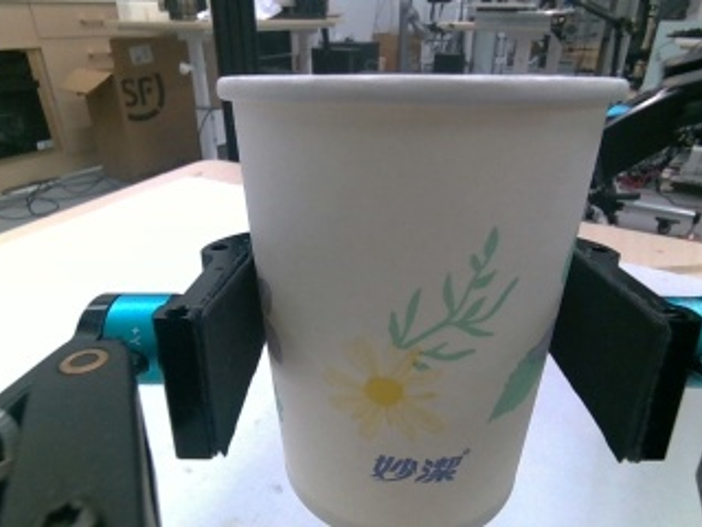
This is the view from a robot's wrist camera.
Query: What's the distance to the paper cup at (x=413, y=297) from the camera position? (in cm) Return JSON.
Result: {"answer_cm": 6.7}
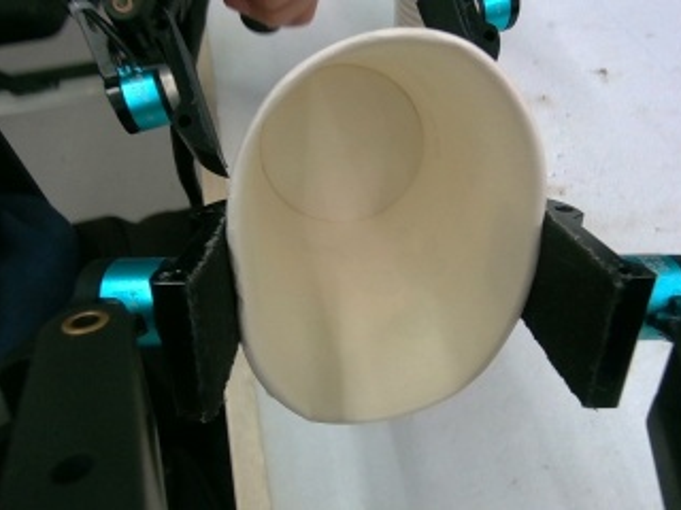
Query: What's the distance to the spot at pixel (x=384, y=98) from the camera position? (in cm) Return JSON.
Result: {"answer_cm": 13.0}
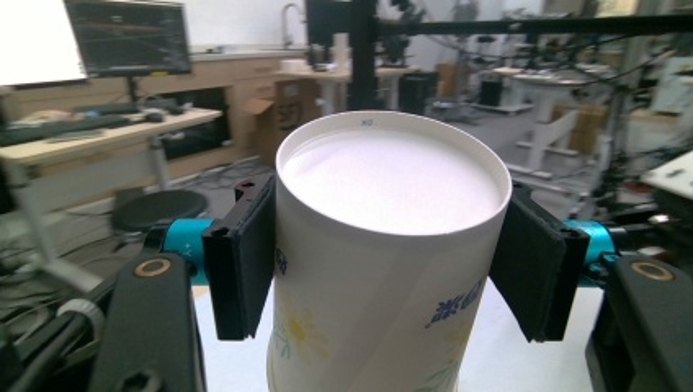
Query: What's the distance to the spot at pixel (x=38, y=316) from the camera position? (in cm) Return JSON.
Result: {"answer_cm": 128.5}
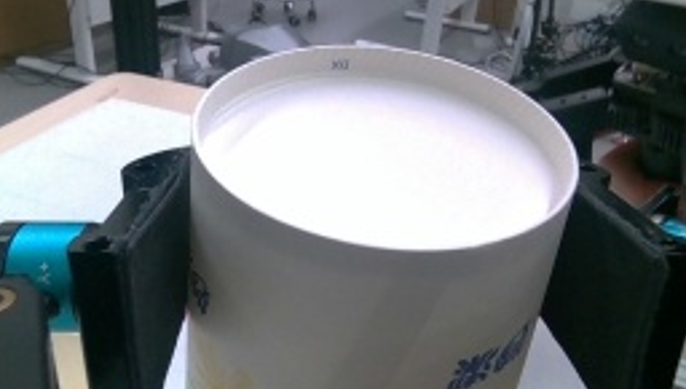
Query: What's the distance to the held cup at (x=381, y=266) from the camera position? (in cm) Return JSON.
Result: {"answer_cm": 7.0}
